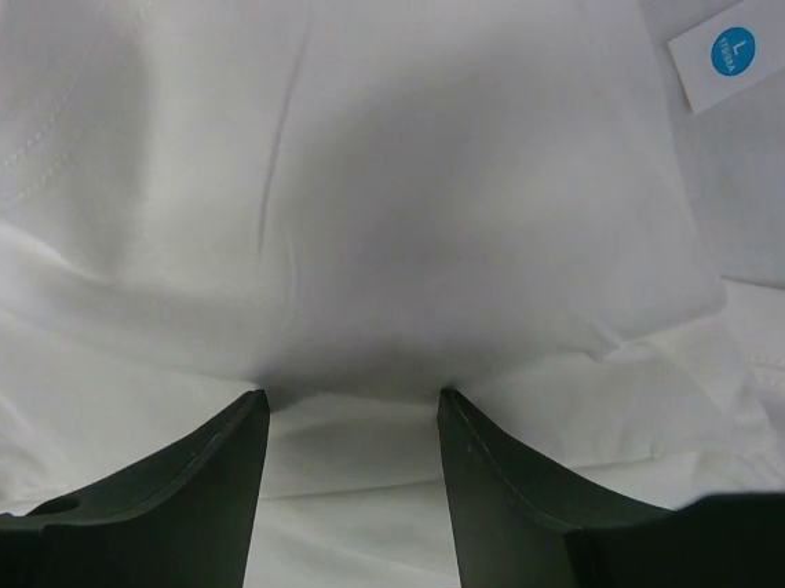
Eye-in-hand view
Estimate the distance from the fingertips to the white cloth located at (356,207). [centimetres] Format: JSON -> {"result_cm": 5.4}
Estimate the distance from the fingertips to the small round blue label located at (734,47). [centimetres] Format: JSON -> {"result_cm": 11.8}
